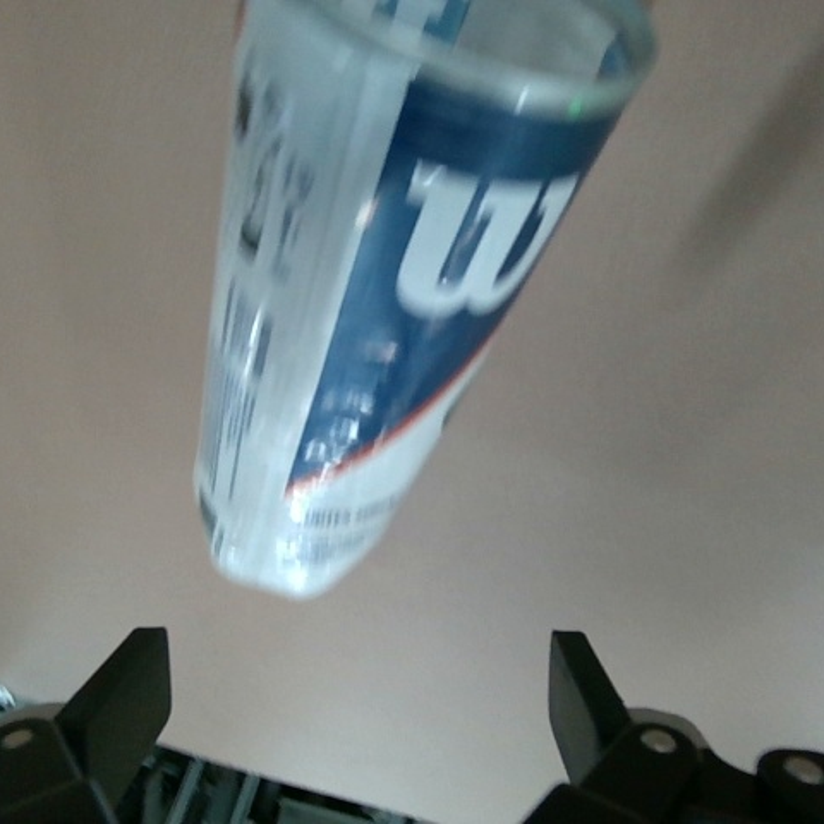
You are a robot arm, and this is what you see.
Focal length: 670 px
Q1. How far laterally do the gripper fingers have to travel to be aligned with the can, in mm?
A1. 13 millimeters right.

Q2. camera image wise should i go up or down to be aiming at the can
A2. Up.

